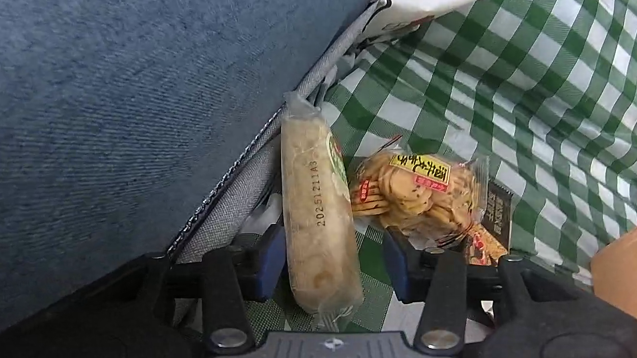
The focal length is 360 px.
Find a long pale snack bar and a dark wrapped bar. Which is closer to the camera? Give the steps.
Long pale snack bar: at (319, 216), depth ≈ 15.6 cm
Dark wrapped bar: at (495, 226), depth ≈ 24.6 cm
Compare the depths: 15.6 < 24.6
Closer: long pale snack bar
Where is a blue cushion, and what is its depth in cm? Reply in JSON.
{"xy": [129, 43], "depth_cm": 7.2}
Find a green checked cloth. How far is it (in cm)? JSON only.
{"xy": [563, 57], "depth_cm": 36.6}
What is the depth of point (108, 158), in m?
0.070
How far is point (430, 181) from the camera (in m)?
0.206
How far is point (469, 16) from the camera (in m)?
0.384
